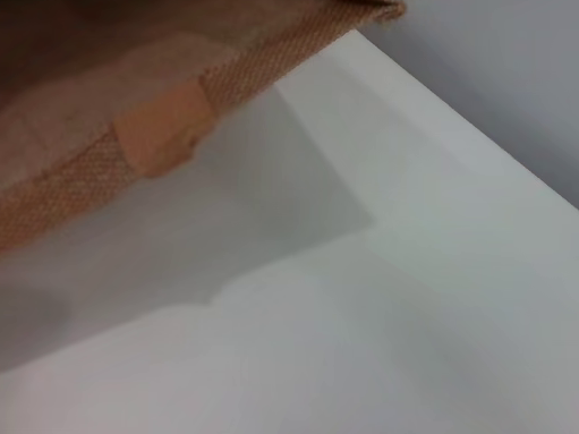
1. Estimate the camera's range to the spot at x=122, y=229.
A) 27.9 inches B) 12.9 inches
B
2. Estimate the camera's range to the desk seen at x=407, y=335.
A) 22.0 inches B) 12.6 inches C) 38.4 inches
B
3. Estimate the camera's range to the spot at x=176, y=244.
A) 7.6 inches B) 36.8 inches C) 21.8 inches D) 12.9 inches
D
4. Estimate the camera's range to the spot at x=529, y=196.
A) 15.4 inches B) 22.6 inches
A
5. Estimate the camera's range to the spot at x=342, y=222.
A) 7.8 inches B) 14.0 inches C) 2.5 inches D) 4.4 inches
B
